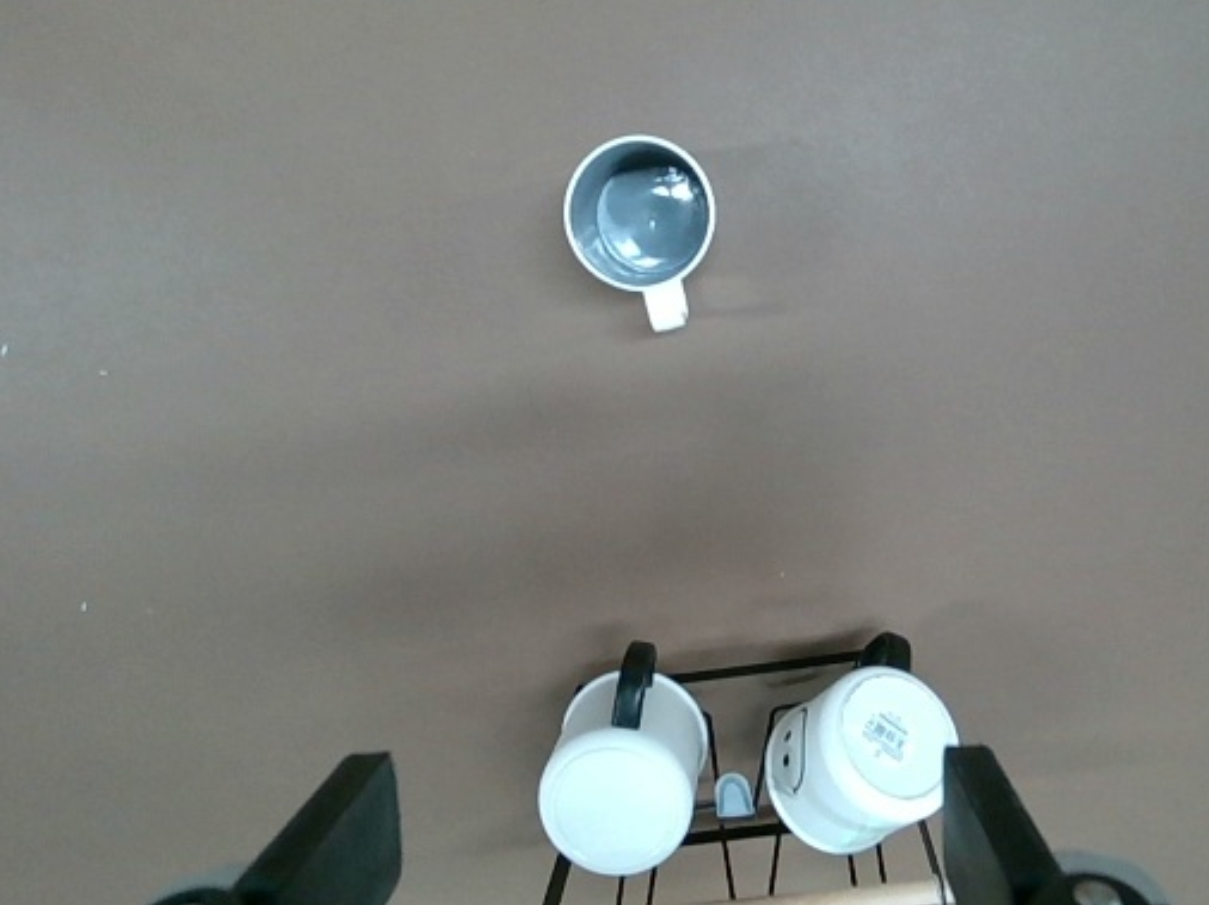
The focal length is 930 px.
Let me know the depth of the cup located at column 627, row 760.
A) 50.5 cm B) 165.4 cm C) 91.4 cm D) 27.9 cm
A
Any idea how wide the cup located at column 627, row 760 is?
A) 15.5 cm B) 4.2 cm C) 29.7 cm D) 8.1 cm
D
